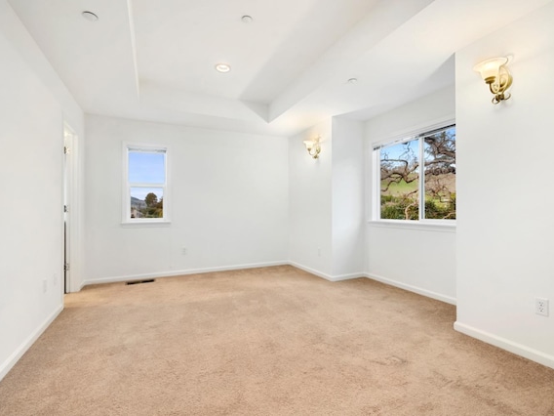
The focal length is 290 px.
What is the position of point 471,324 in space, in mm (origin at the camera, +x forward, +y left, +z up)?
(2436, -1652, -989)

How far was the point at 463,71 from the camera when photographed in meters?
2.43

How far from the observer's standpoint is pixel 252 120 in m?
4.50

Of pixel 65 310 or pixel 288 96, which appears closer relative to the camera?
pixel 65 310

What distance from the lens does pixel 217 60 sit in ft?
10.5

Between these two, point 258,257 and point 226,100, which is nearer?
point 226,100

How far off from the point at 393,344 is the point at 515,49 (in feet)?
7.91

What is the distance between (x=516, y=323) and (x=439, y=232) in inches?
55.4

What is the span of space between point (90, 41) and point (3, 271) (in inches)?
73.5

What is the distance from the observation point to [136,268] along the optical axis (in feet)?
14.6

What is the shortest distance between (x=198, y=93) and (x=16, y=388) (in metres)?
3.64

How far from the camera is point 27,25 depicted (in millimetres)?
2163

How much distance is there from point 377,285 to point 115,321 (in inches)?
127

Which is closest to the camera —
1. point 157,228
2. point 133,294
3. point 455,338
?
point 455,338

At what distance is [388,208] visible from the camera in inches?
169

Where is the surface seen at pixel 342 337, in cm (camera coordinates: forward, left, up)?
(245, -56, -110)

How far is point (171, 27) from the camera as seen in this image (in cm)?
263

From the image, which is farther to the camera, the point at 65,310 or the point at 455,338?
the point at 65,310

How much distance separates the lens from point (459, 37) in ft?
7.38

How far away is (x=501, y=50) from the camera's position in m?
2.18

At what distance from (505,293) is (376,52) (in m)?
2.19

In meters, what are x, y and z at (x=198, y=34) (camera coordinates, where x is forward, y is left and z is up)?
(2.74, 0.74, 1.64)

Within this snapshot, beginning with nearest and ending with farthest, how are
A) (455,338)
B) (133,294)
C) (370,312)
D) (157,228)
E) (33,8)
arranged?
1. (33,8)
2. (455,338)
3. (370,312)
4. (133,294)
5. (157,228)
